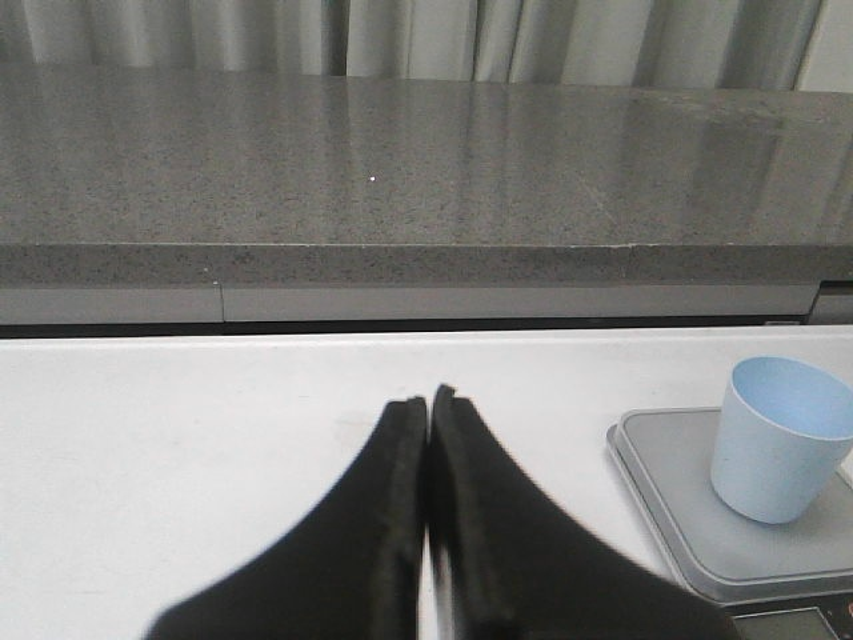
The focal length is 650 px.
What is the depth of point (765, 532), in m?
0.402
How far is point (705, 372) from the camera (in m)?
0.602
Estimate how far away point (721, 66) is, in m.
1.183
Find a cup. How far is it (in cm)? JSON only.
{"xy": [777, 466], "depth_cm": 37.6}
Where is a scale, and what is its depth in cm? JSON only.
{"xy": [780, 576], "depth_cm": 37.5}
